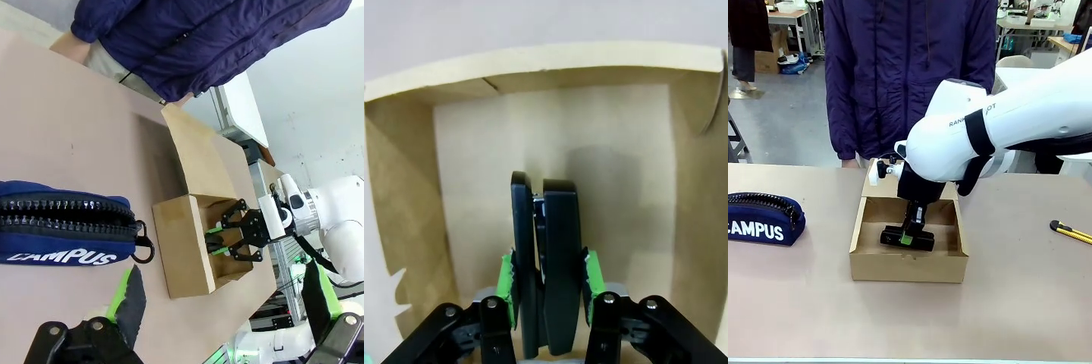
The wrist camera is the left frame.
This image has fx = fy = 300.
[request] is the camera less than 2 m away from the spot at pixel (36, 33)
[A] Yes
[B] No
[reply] A
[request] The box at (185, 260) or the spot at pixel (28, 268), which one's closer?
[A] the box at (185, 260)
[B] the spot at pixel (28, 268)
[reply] B
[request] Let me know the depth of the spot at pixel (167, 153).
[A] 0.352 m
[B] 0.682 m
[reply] B
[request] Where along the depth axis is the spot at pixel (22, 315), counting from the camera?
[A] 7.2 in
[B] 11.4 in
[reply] B
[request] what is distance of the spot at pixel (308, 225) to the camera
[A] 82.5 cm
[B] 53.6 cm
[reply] B
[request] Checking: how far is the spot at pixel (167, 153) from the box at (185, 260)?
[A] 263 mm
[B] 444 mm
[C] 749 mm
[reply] A
